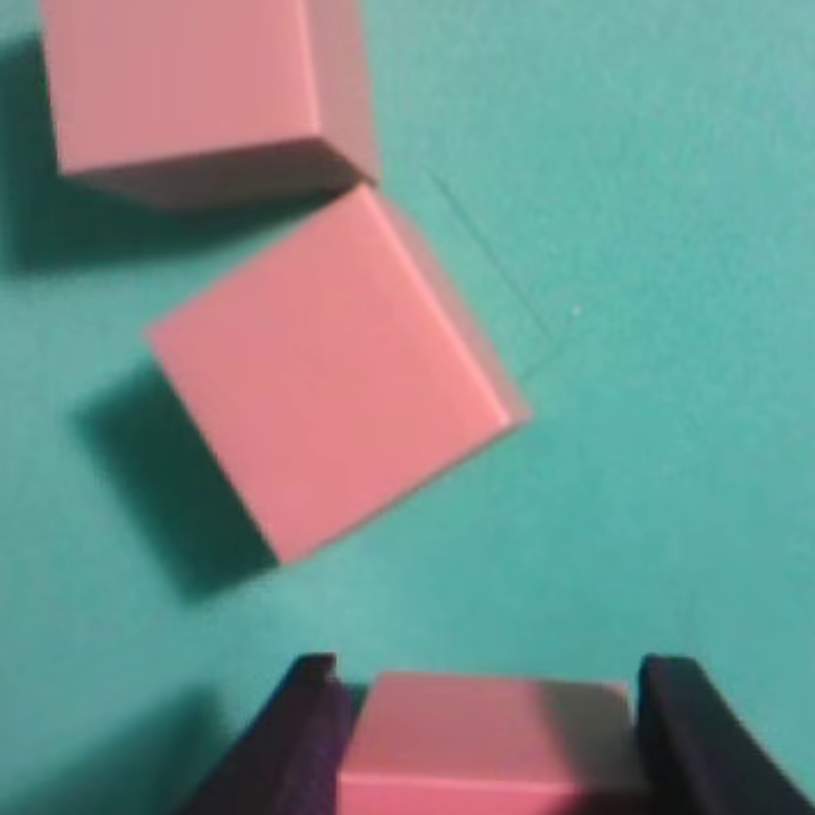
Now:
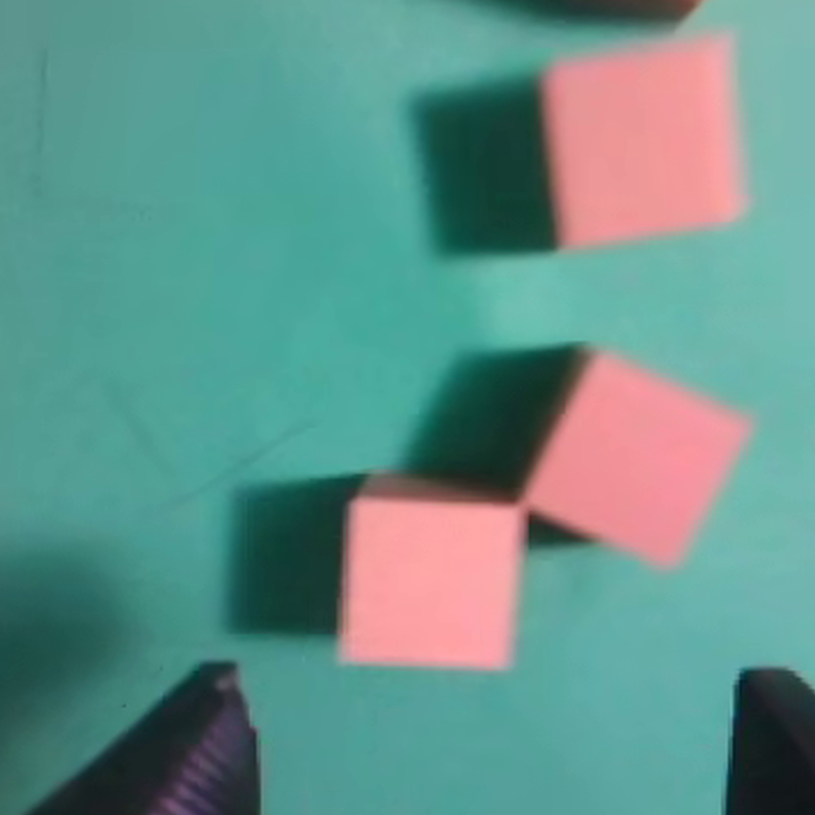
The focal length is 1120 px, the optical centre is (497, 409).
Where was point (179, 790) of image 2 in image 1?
on the gripper
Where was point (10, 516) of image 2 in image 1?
out of view
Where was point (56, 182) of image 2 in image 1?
out of view
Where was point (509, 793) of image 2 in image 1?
out of view
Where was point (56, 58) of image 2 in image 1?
out of view
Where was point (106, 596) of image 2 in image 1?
out of view
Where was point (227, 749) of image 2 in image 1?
on the gripper
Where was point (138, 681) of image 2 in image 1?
out of view
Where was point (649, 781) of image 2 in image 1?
out of view
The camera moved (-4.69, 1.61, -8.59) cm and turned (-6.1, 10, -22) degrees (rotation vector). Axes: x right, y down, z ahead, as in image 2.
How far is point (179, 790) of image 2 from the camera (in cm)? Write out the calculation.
In image 1: it moves with the camera, so can't triangulate
Depth by eye ≈ 9.2 cm
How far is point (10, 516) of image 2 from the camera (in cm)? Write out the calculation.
In image 1: out of view, so can't triangulate
Depth by eye ≈ 23.2 cm
